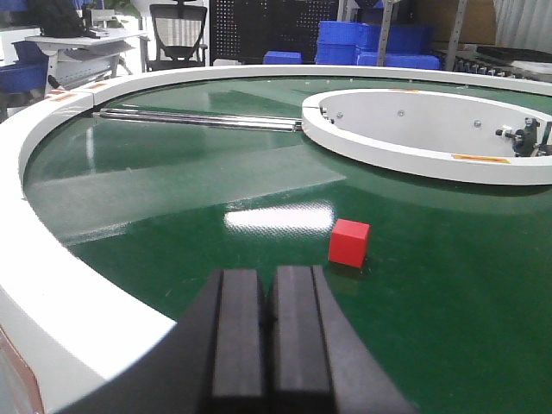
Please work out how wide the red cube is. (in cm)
3.7 centimeters
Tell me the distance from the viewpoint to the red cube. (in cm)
43.7 centimeters
